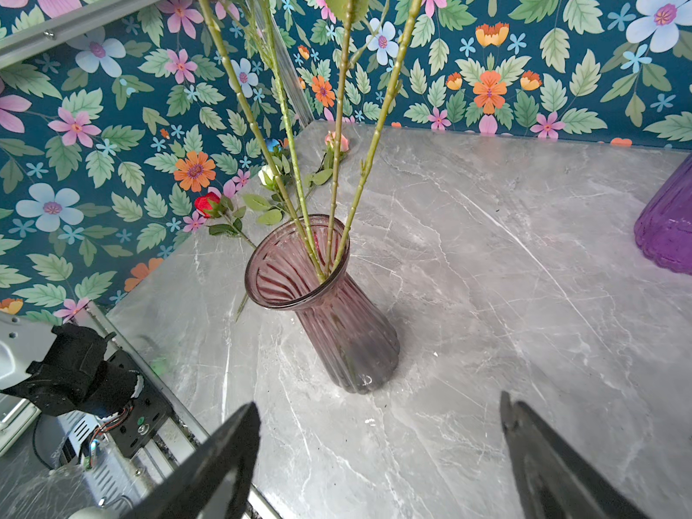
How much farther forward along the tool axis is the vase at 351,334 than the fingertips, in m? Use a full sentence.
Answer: The forward distance from the fingertips along the tool axis to the vase at 351,334 is 0.173 m.
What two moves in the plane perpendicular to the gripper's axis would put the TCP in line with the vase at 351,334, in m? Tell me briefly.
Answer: It's 0.026 m left and 0.118 m down.
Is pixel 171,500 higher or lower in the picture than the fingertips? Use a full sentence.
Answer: In the picture, pixel 171,500 appears lower than the fingertips.
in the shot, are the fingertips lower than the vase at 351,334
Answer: Yes.
